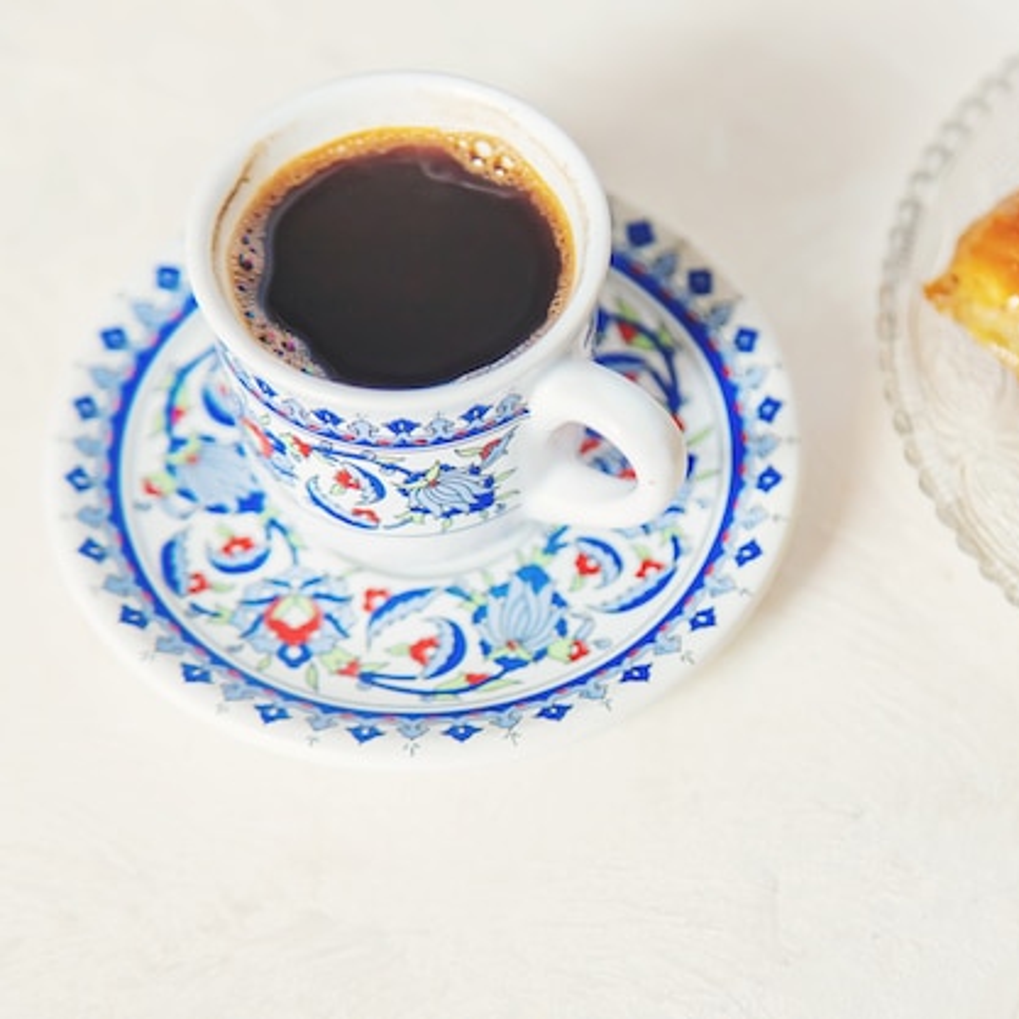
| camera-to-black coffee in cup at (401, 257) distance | 418 millimetres. |
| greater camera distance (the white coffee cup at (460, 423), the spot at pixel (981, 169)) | The spot at pixel (981, 169). |
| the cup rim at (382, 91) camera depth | 426 millimetres. |
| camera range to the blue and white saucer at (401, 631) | 426 millimetres. |
